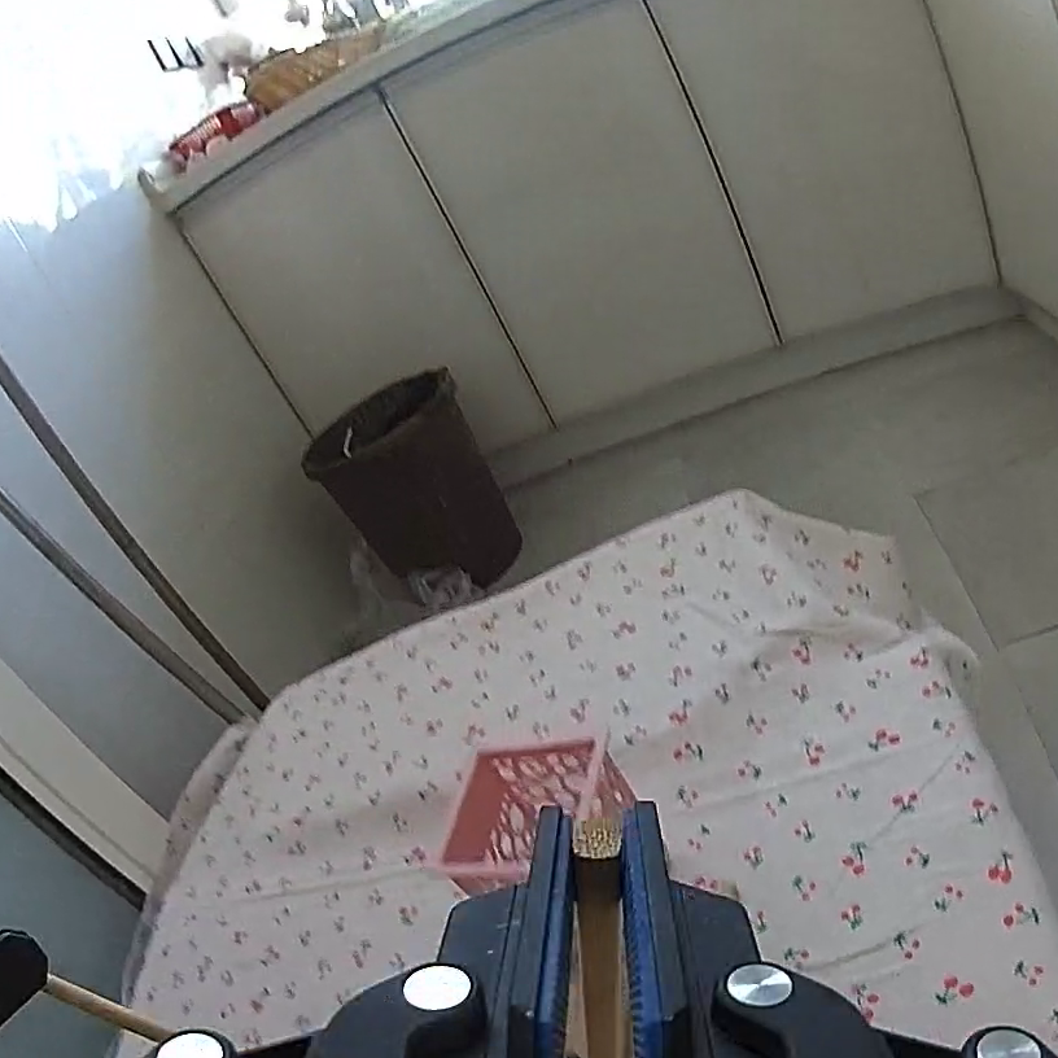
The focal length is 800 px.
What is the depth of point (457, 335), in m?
1.22
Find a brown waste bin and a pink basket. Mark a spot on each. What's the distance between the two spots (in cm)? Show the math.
Brown waste bin: at (399, 462), depth ≈ 105.8 cm
Pink basket: at (485, 848), depth ≈ 37.5 cm
Gap in the image plane ≈ 40.6 cm
Depth gap = 105.8 − 37.5 = 68.3 cm
Straight-line distance = √(gap in the image plane² + depth gap²) = √(40.6² + 68.3²) = 79.5 cm
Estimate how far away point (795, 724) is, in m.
0.47
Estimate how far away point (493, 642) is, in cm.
63.6
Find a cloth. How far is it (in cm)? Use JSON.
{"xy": [759, 667], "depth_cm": 50.0}
